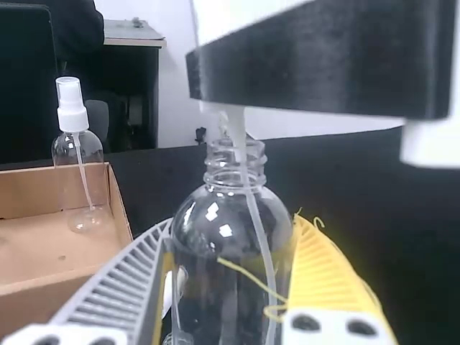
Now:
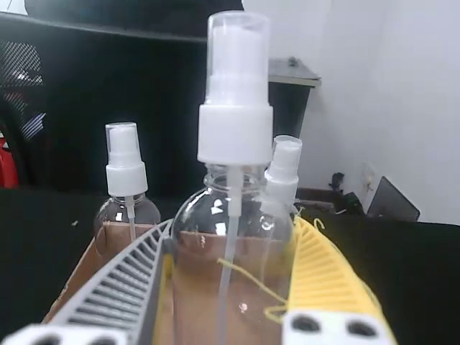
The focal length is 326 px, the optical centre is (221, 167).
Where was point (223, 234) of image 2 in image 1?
moved
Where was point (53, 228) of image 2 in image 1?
out of view
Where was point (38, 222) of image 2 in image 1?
out of view
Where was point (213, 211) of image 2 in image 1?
moved
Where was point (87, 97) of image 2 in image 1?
out of view
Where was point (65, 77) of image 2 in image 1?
out of view
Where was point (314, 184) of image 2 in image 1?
[181, 141]
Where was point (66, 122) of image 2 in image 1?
out of view
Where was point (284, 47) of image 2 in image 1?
[125, 9]
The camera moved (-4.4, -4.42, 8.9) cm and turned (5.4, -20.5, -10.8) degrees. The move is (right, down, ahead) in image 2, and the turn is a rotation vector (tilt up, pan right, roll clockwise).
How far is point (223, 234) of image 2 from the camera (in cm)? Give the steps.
Match in image 1: it moved, so can't triangulate
Depth ≈ 10.2 cm
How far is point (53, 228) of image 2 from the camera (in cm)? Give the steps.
Match in image 1: out of view, so can't triangulate
Depth ≈ 33.5 cm
